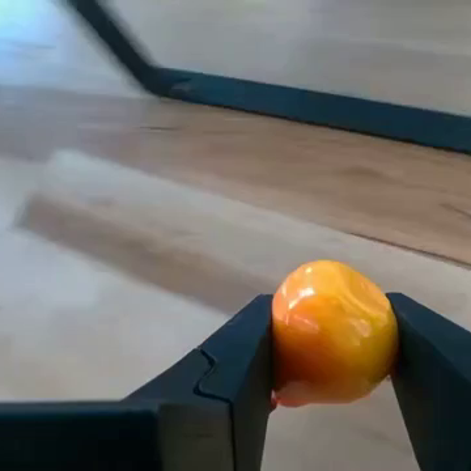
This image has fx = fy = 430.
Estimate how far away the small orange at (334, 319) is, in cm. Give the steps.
Physical span ≈ 3.1 cm
Opposite edges: (333, 262), (336, 401)
Span in the image = √((336 − 333)² + (401 − 262)²) = 139 px
Distance from the camera = focal length × physical span / span in the image = 430 × 3.1 / 139 = 9.6 cm
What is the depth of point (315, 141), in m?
0.18
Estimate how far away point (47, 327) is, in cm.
17.3
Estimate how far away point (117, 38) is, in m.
0.18
